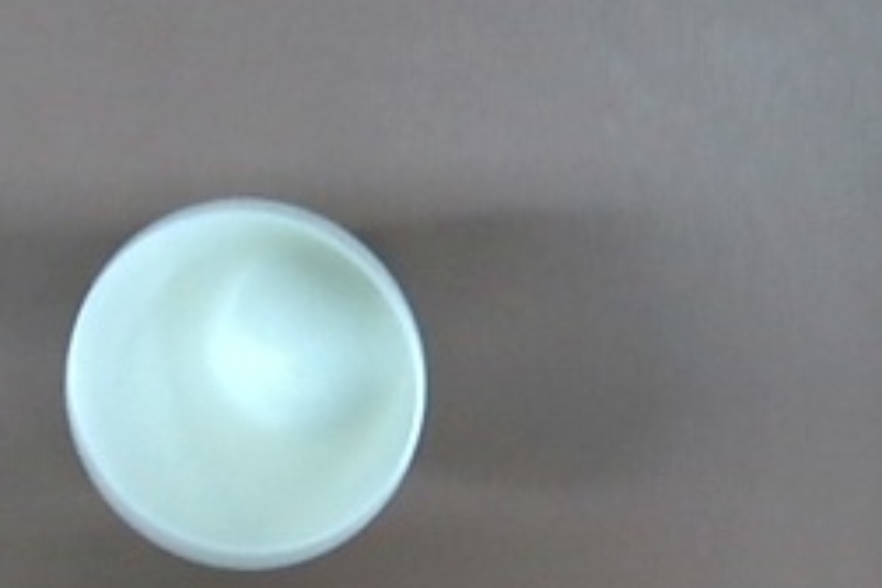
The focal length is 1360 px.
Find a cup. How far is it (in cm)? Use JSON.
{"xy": [243, 344], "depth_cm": 35.7}
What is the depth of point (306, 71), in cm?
35.2
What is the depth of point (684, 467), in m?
0.362
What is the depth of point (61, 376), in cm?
36.8
